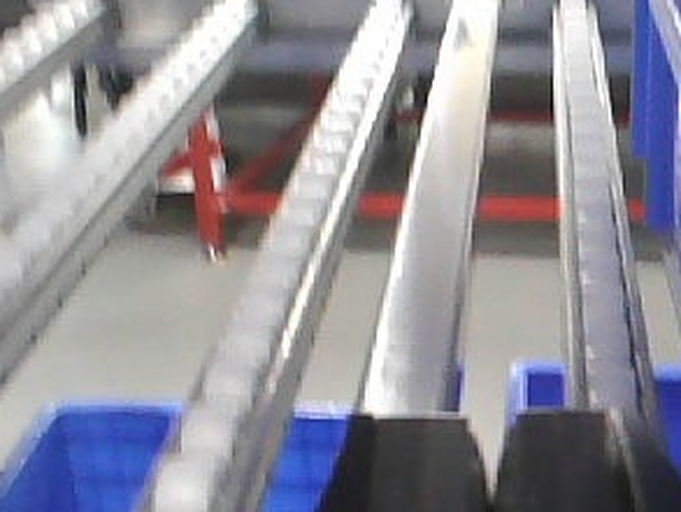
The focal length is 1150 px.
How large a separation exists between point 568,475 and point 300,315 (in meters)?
0.479

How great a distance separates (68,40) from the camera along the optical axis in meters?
1.026

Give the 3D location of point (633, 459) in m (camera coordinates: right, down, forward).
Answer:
(0.027, 0.019, 0.104)

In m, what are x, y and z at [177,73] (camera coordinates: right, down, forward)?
(-0.126, -0.143, 0.913)

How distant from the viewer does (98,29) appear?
1086 mm

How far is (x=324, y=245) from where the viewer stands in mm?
650

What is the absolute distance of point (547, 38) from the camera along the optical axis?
1.015m

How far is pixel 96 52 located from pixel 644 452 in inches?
41.37

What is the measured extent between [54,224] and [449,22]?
0.425 m

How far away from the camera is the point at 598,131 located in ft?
2.458

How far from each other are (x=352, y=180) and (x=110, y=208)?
0.484ft

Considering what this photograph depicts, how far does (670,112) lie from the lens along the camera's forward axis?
0.690 meters

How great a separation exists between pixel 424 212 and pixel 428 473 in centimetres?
54.0

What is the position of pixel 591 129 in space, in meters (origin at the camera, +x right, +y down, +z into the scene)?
(0.168, -0.085, 0.753)

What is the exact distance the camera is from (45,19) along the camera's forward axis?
1.048 meters

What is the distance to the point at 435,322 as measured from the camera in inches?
20.44

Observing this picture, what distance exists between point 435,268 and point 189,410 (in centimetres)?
14.5

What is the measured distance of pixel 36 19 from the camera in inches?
41.77
